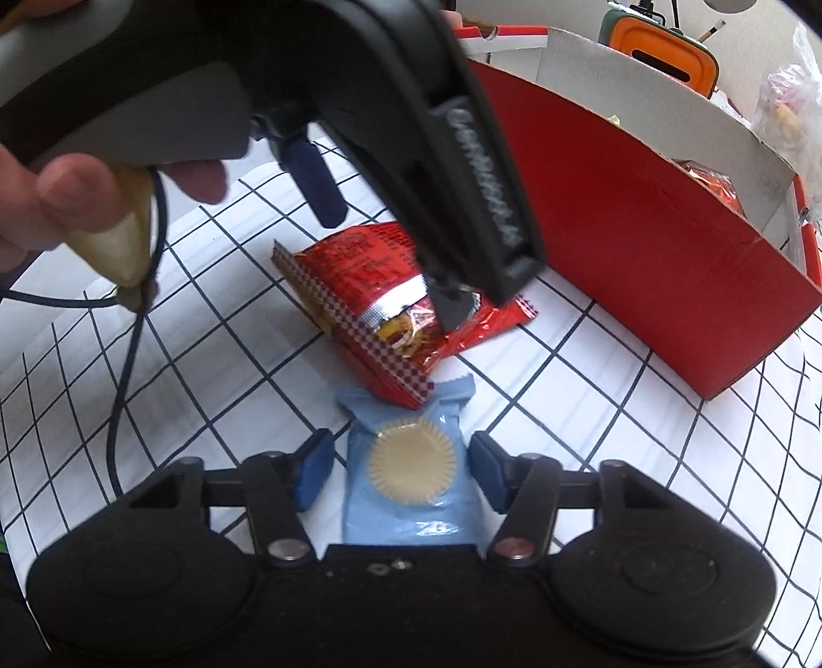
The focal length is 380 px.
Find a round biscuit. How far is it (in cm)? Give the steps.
Pixel: (411, 472)
Edges: (374, 441), (452, 480)
Size in pixels = √((452 - 374)² + (480 - 441)²) = 87 px
Actual size ≈ 3.1 cm
Depth = focal length × actual size / size in pixels = 380 × 3.1 / 87 = 13.5 cm
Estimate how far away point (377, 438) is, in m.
0.134
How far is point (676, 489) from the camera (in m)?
0.150
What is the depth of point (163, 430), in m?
0.163
